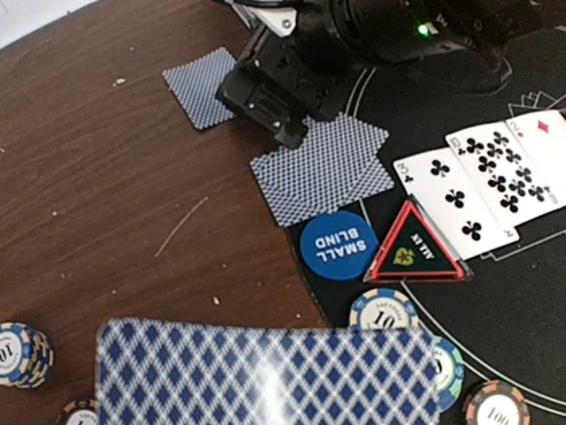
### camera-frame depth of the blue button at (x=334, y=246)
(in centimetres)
28.4 cm

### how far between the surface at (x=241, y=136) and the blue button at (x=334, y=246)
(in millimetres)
118 mm

